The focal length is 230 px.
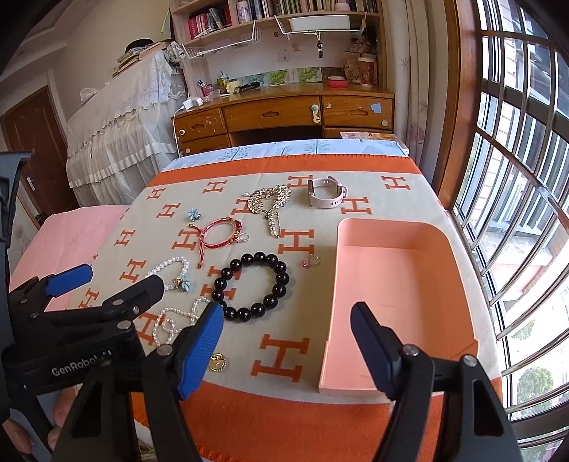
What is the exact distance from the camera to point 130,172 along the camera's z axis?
4.113ft

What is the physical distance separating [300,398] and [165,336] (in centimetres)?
16.4

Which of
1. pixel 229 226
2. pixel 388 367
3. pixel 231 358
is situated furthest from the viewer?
pixel 229 226

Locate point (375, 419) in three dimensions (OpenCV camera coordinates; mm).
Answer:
(77, 156, 125)

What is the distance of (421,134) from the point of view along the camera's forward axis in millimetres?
821

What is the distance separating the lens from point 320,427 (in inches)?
5.08

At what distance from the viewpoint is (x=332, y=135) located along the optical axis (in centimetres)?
99.7

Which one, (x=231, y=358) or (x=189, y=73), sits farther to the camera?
(x=189, y=73)

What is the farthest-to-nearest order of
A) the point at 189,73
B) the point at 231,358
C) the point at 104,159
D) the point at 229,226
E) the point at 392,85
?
the point at 104,159 → the point at 189,73 → the point at 392,85 → the point at 229,226 → the point at 231,358

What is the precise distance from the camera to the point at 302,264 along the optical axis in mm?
262

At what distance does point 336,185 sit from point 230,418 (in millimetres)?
348

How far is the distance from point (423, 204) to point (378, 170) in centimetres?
12.2

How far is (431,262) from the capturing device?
0.727 feet

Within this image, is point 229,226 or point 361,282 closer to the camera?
point 361,282

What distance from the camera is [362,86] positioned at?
0.936 metres

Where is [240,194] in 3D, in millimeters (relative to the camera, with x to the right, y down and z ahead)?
(-80, -67, 398)

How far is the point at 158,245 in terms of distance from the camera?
0.330 metres

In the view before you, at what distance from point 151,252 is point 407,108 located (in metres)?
1.083

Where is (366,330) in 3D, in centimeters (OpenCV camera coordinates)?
(3.5, 4.2, 8.3)

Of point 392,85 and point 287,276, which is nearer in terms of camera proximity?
point 287,276

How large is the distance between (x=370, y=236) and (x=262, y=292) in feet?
0.460

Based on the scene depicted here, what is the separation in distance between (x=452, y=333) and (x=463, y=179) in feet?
2.675

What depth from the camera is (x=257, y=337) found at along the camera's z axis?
0.202m
